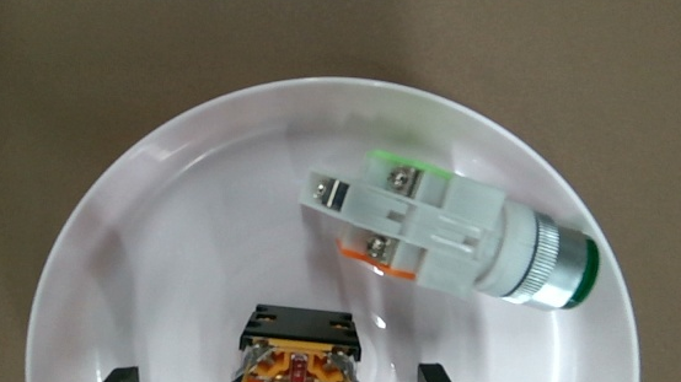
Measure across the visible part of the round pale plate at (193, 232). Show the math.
Real size ≈ 17.2 cm
Edges: (39, 286), (623, 286)
Size in pixels = 623 − 39 = 584 px
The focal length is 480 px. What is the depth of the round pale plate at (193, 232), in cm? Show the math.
Distance from the camera = focal length × real size ÷ size in pixels = 480 × 17.2 ÷ 584 = 14.1 cm
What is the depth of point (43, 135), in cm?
15.3
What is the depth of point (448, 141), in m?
0.139
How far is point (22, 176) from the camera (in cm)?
15.5
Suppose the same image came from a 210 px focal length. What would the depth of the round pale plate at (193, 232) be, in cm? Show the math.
Distance from the camera = focal length × real size ÷ size in pixels = 210 × 17.2 ÷ 584 = 6.2 cm
